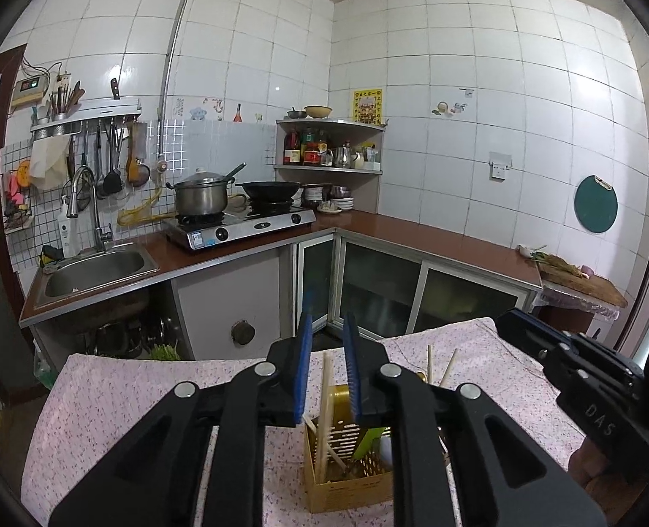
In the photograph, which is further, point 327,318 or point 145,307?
point 327,318

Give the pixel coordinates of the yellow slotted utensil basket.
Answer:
(348, 486)

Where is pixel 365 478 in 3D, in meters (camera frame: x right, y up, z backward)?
(0.035, -0.184, -0.164)

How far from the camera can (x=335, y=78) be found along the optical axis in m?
1.743

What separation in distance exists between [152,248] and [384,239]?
1.080 m

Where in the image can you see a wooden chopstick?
(326,406)

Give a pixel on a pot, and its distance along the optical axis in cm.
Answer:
(200, 197), 96.9 cm

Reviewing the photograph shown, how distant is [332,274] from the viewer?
1.524 metres

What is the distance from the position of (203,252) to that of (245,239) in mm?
208

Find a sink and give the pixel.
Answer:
(95, 268)

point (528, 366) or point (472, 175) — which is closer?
point (528, 366)

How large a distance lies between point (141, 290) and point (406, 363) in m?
0.894

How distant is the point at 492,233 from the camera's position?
1.372m

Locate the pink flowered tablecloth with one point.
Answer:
(116, 393)

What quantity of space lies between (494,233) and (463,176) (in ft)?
1.320

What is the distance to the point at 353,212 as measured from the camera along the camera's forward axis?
6.212 feet

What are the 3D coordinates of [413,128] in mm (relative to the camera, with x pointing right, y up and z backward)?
(596, 903, -1509)

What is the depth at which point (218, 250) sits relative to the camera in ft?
3.168

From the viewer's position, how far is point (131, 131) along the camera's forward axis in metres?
0.856

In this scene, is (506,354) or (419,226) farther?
(419,226)

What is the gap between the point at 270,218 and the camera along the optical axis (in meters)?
1.165

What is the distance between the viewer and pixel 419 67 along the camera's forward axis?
1322 millimetres
